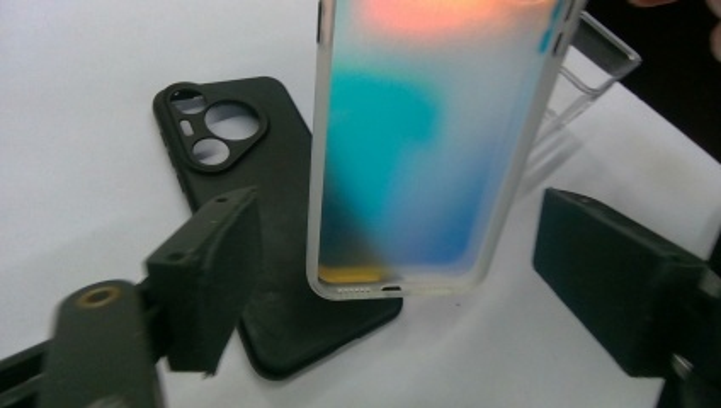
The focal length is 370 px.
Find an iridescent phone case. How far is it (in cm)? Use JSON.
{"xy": [439, 67], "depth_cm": 10.9}
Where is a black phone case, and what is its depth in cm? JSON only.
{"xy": [296, 325], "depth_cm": 15.9}
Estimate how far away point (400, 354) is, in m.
0.18
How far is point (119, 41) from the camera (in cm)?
22.1
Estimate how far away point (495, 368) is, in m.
0.19
